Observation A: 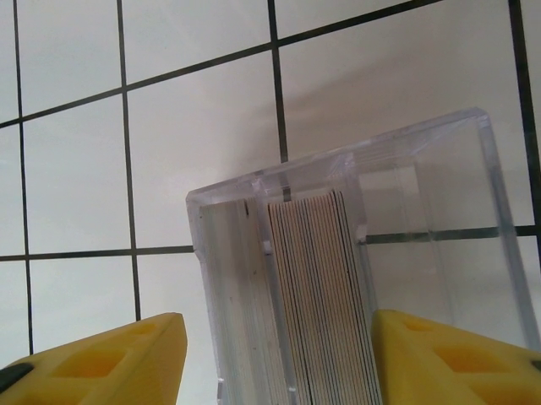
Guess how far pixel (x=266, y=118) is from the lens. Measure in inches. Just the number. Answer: 6.6
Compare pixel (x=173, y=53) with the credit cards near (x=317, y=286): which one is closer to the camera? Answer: credit cards near (x=317, y=286)
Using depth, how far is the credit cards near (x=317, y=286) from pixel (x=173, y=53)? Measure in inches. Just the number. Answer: 6.4
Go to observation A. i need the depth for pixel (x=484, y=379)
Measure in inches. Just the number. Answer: 2.3
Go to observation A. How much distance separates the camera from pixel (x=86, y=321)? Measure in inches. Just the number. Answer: 8.4
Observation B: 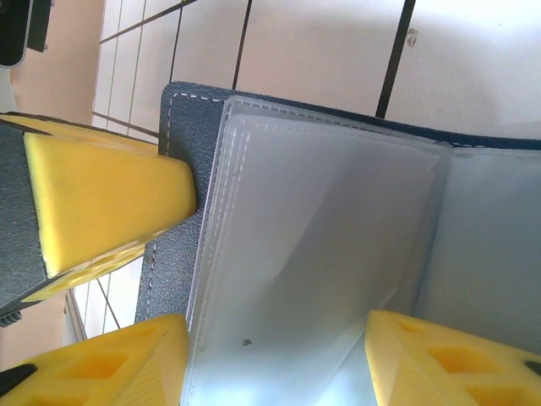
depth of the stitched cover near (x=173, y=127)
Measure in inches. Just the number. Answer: 3.6
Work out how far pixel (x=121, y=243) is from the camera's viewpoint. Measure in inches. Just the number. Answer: 3.3
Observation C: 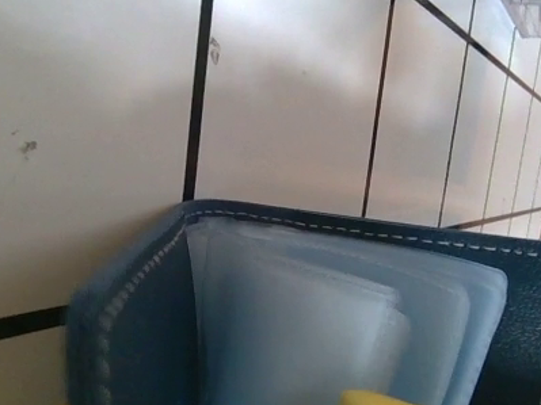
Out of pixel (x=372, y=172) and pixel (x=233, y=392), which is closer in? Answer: pixel (x=233, y=392)
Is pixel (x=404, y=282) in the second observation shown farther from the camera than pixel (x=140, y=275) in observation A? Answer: No.
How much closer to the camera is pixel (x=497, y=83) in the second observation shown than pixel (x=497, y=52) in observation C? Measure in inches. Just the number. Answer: 9.8
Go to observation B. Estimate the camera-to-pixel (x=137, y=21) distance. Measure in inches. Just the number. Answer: 13.4
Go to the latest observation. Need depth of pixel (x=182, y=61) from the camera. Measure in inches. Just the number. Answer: 4.5
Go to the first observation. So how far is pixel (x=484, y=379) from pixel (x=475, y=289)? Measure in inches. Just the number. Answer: 3.5
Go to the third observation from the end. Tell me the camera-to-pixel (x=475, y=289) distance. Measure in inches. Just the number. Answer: 5.2
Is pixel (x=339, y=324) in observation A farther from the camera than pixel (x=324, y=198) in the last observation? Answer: No.
